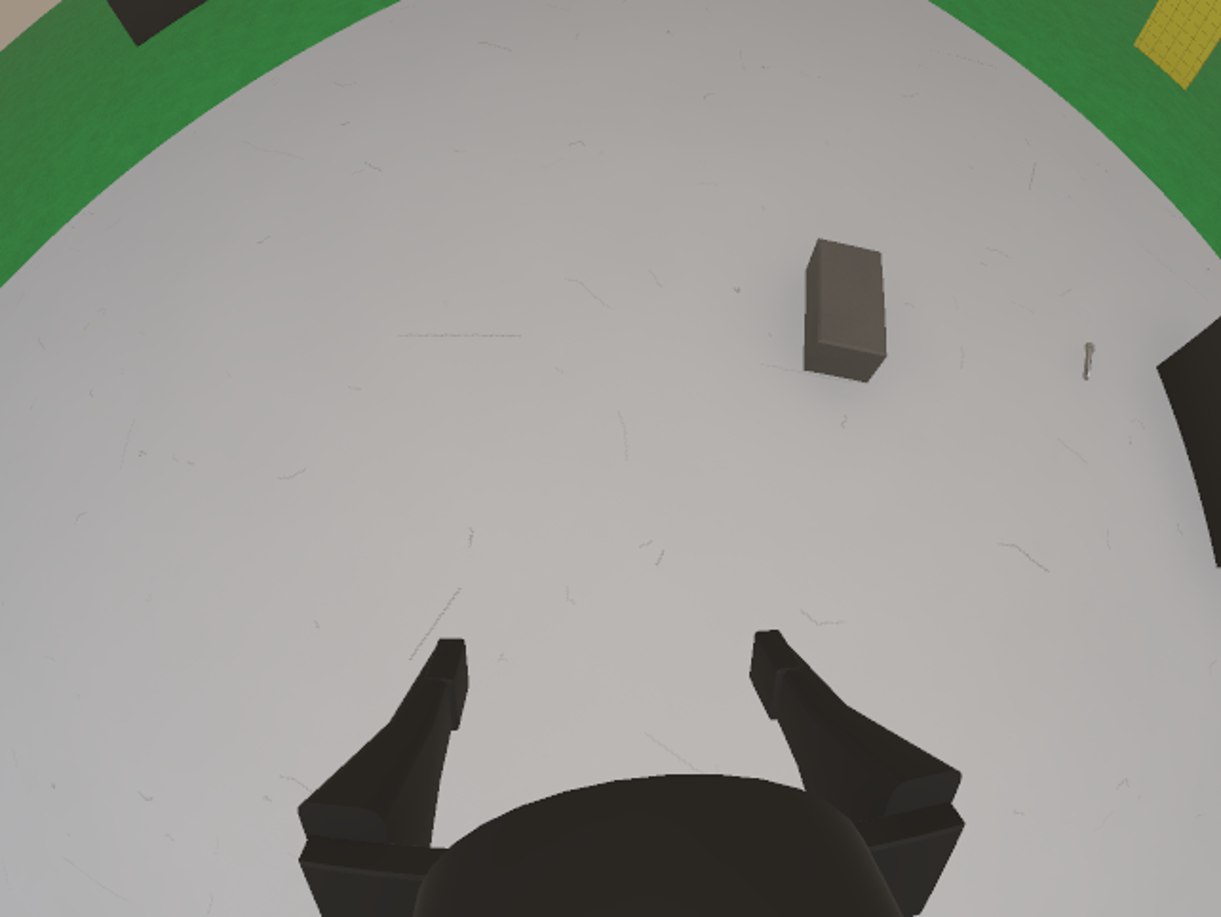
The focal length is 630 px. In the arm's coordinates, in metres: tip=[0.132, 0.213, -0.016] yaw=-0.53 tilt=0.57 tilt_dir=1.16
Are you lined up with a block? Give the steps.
Block: at (845, 312)
Spot straight below the gripper: (613, 665)
Gap right in the image ≈ 0.082 m
Gap up in the image ≈ 0.106 m
Image right, in the arm's axes = (cos(yaw), sin(yaw)) = (cos(-0.53), sin(-0.53)) = (0.863, -0.506)
Image up, in the arm's axes = (-sin(yaw), cos(yaw)) = (0.506, 0.863)
Move = gap right × image right + gap up × image up = 0.082 × (0.863, -0.506) + 0.106 × (0.506, 0.863) = (0.124, 0.050) m
Target = tip + move = (0.132, 0.213) + (0.124, 0.050) = (0.256, 0.263) m
Distance to move = √(0.124² + 0.050²) = 0.134 m
Lined up (within 0.02 m)? 0.134 ≥ 0.02, so no
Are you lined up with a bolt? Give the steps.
Bolt: at (1088, 360)
Spot straight below the gripper: (613, 665)
Gap right in the image ≈ 0.206 m
Gap up in the image ≈ 0.100 m
Image right, in the arm's axes = (cos(yaw), sin(yaw)) = (cos(-0.53), sin(-0.53)) = (0.863, -0.506)
Image up, in the arm's axes = (-sin(yaw), cos(yaw)) = (0.506, 0.863)
Move = gap right × image right + gap up × image up = 0.206 × (0.863, -0.506) + 0.100 × (0.506, 0.863) = (0.228, -0.018) m
Target = tip + move = (0.132, 0.213) + (0.228, -0.018) = (0.360, 0.195) m
Distance to move = √(0.228² + (-0.018)²) = 0.229 m
Lined up (within 0.02 m)? 0.229 ≥ 0.02, so no
